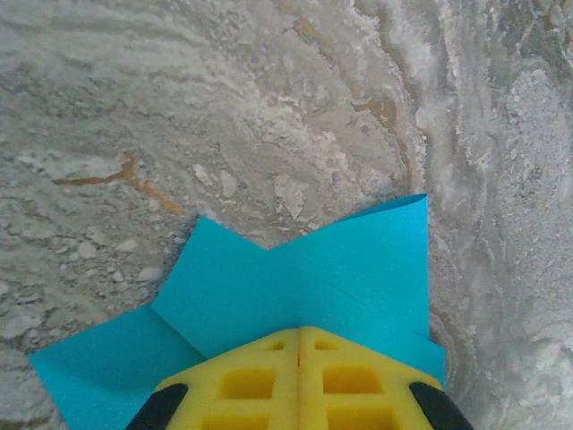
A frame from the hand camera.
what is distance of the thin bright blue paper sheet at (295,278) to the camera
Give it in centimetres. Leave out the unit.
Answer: 8.7
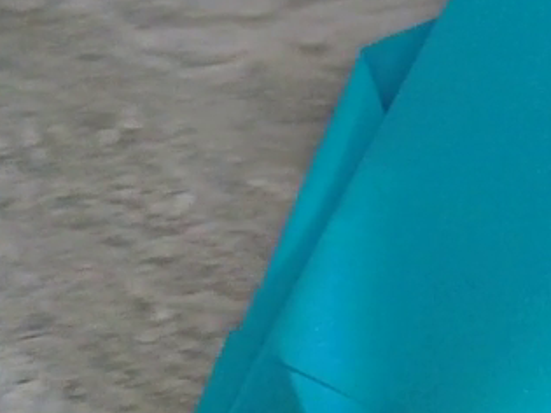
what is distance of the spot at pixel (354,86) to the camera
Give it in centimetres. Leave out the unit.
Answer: 8.5
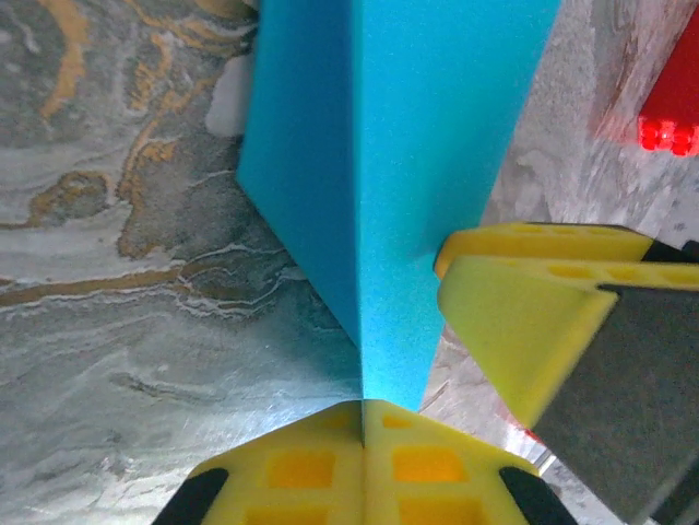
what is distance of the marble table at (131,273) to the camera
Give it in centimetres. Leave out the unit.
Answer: 6.8
